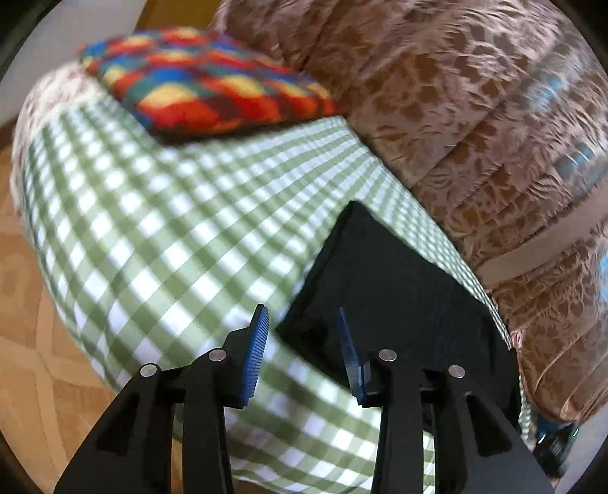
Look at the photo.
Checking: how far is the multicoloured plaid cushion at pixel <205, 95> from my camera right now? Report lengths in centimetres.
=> about 18.1 centimetres
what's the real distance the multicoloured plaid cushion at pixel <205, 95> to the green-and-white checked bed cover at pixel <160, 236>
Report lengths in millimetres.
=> about 157 millimetres
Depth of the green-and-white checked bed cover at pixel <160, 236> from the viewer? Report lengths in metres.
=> about 0.130 metres
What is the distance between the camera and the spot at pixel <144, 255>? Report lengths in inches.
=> about 4.7 inches
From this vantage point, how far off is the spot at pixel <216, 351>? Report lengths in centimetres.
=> about 7.8 centimetres
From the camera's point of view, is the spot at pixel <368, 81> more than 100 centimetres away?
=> no
